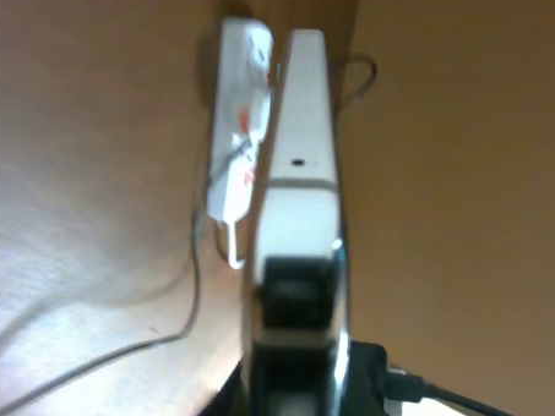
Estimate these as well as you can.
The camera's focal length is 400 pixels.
How far does the camera sit from the spot at (202, 390)?
[A] 142 inches
[B] 77 inches
[C] 42 inches
[D] 23 inches
D
How far does the camera sit from the spot at (461, 164)?
[A] 27 inches
[B] 14 inches
A
How far does the camera sit from the spot at (117, 285)?
[A] 14 inches
[B] 8 inches
A
How far does the camera sit from the spot at (447, 321)?
[A] 66 inches
[B] 145 inches
[C] 30 inches
[D] 14 inches
C
How far does the camera sit from the spot at (550, 171)?
[A] 24 inches
[B] 48 inches
A
How far does the camera sit from the spot at (49, 388)?
[A] 13 inches
[B] 8 inches
A
